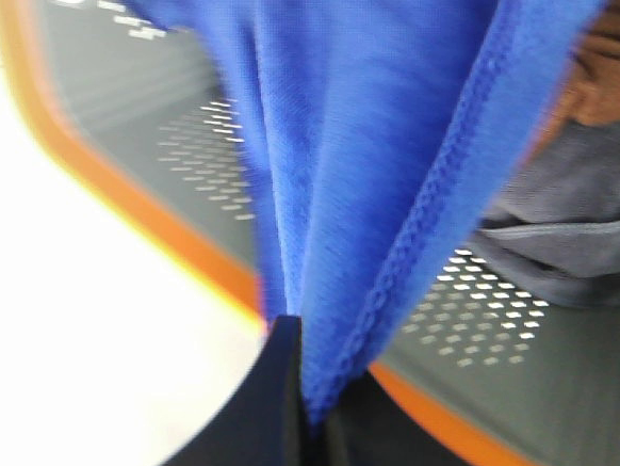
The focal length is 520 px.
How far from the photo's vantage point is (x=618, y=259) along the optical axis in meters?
0.285

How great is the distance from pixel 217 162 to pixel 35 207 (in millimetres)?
186

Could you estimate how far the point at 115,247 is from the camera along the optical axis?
16.31 inches

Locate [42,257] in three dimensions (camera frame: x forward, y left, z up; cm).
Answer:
(39.6, 20.1, -1.8)

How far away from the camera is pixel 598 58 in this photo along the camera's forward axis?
0.850 feet

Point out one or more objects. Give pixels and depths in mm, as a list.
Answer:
- grey basket (496, 334): 295 mm
- brown cloth (607, 79): 259 mm
- grey cloth (571, 250): 293 mm

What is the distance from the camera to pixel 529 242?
0.997 ft

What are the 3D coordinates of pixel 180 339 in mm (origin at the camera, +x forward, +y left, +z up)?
(375, 92, -75)

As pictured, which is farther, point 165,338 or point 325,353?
point 165,338

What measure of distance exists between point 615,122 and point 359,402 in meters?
0.251

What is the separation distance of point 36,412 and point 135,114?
200 mm

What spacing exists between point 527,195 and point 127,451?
0.281 meters

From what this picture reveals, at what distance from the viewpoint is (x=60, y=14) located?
0.990 ft

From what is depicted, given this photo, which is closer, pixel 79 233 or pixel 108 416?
pixel 108 416

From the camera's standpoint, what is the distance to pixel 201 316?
1.285 ft

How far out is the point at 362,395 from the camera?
8.5 centimetres

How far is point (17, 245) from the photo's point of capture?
1.310 ft

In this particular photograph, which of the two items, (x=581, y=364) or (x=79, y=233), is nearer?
(x=581, y=364)
